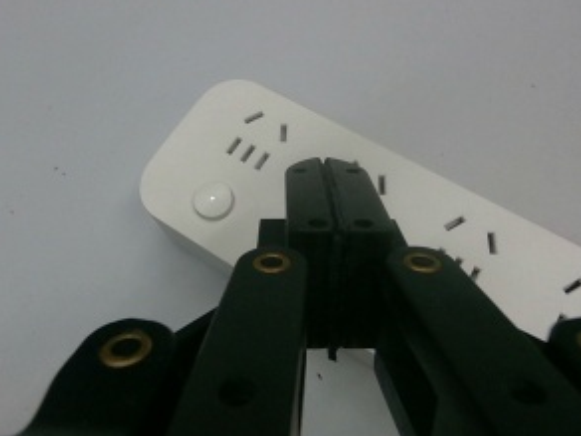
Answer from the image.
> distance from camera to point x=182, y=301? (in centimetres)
17.6
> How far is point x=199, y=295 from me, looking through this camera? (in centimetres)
17.7
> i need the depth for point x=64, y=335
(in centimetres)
17.4
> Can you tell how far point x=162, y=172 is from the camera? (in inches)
6.4
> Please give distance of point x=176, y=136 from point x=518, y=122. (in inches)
6.0
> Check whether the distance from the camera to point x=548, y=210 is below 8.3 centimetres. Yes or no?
No.
